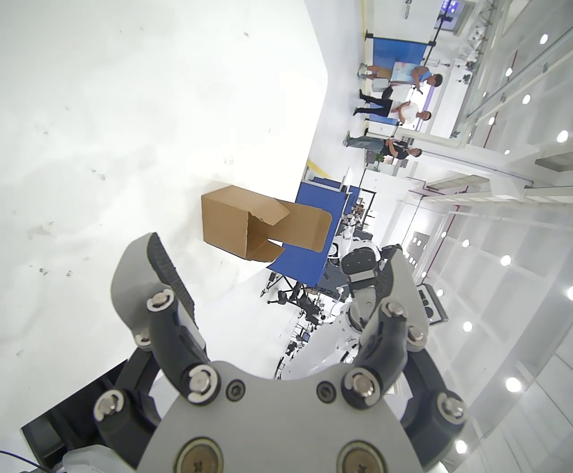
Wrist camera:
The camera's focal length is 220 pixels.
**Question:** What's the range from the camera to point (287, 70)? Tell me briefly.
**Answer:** 15.5 in from the camera.

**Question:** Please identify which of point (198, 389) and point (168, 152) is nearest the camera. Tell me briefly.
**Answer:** Point (198, 389), it seems.

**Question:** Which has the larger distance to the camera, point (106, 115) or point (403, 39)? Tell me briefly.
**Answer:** Point (403, 39) is deeper.

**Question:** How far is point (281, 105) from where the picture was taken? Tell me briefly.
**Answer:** 16.6 in, roughly.

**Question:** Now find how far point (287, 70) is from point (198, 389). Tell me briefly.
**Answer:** That's roughly 19.7 in.

